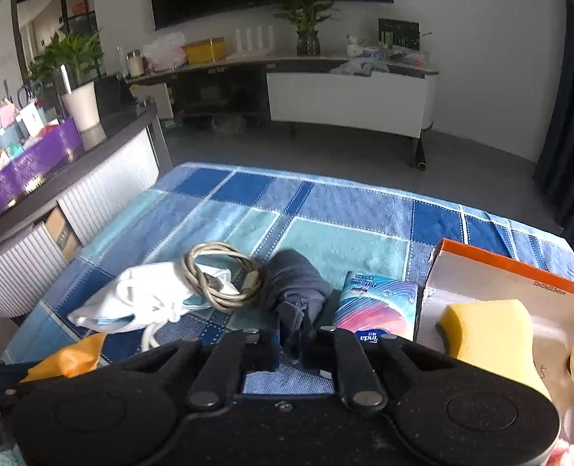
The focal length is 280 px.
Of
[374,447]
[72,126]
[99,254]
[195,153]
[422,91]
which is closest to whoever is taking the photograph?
[374,447]

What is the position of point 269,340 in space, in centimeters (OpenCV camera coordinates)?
(-0.6, 3.8, 9.4)

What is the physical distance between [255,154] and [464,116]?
1063 mm

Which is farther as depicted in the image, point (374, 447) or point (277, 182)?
point (277, 182)

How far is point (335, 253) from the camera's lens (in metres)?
0.235

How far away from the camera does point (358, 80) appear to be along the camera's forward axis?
852 millimetres

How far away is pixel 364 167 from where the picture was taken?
109.7 centimetres

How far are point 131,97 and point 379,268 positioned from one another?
0.741 m

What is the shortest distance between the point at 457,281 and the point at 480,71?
1.361 meters

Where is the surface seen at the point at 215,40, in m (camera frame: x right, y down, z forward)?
(-0.372, -1.026, 1.193)

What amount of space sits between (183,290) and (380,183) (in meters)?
0.962

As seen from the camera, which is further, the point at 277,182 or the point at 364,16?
the point at 364,16

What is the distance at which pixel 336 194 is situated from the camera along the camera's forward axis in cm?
30.3

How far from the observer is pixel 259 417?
49 mm

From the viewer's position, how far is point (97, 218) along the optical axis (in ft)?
1.558

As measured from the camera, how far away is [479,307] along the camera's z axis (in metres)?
0.142

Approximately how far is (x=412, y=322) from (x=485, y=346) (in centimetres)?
5.0

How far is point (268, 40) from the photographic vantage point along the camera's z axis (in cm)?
118.3

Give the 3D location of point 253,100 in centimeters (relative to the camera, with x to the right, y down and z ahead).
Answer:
(-15.5, -63.1, 122.1)

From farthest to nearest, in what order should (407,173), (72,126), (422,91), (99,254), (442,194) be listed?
(407,173) → (442,194) → (422,91) → (72,126) → (99,254)

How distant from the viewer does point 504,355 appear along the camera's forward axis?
4.53 inches

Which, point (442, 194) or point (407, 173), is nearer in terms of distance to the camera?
point (442, 194)

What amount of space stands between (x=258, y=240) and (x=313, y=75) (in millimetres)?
866
